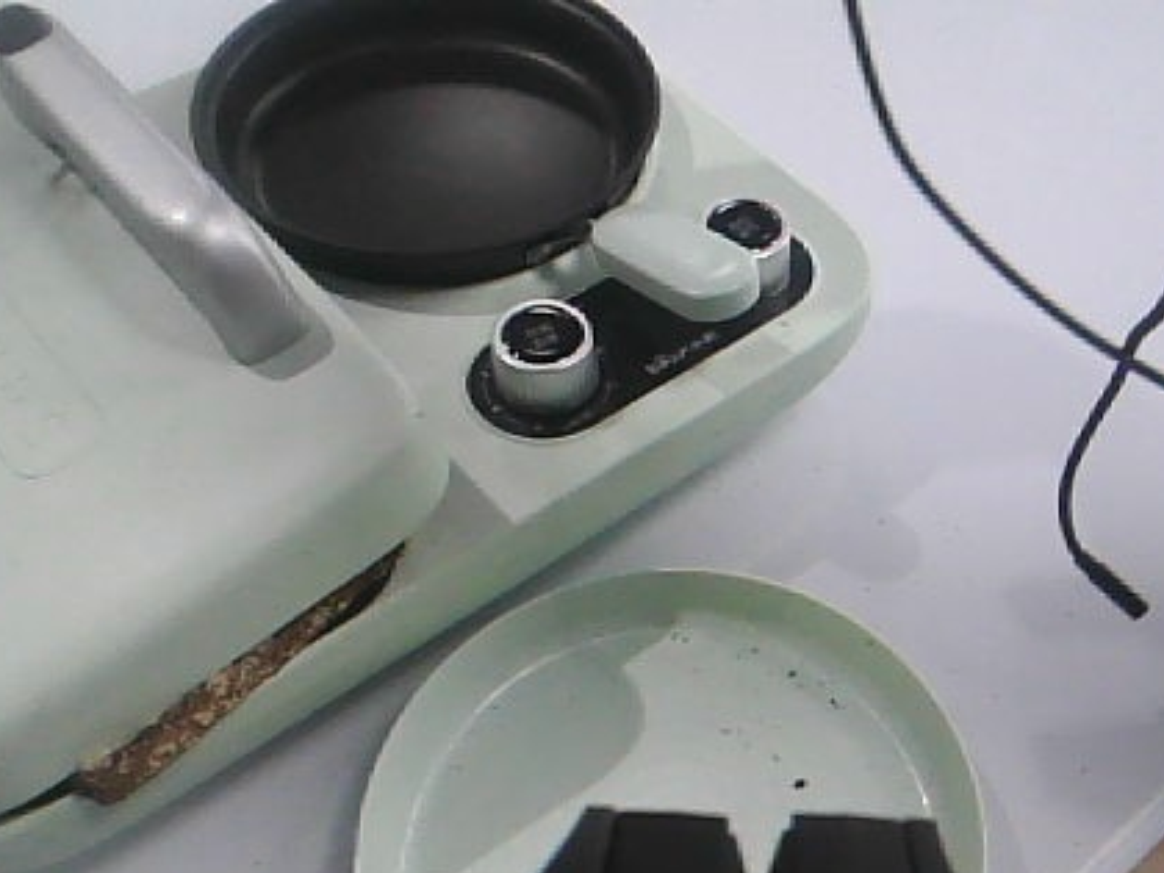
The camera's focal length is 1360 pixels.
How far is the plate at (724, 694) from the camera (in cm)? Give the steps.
True size: about 18.0 cm
Edge pixels: (361, 820), (941, 710)
Apparent size = sqrt((941 - 361)^2 + (820 - 710)^2) = 590 px
Distance = focal length * true size / apparent size = 1360 * 18.0 / 590 = 41.5 cm
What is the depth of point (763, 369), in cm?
45.7
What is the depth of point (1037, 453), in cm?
51.8
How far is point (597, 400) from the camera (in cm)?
43.9
